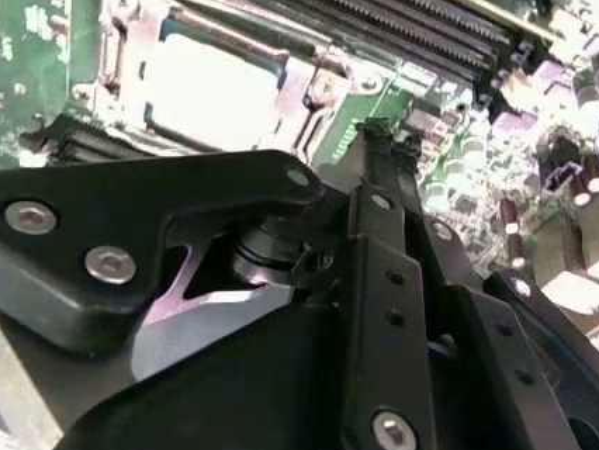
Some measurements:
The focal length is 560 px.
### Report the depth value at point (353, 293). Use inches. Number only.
3.3

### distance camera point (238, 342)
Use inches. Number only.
3.0

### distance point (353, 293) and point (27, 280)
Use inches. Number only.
1.7

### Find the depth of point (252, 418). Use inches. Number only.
2.6

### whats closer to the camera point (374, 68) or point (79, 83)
point (374, 68)

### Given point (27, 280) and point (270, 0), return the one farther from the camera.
point (270, 0)

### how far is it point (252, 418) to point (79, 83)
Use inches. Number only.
7.1

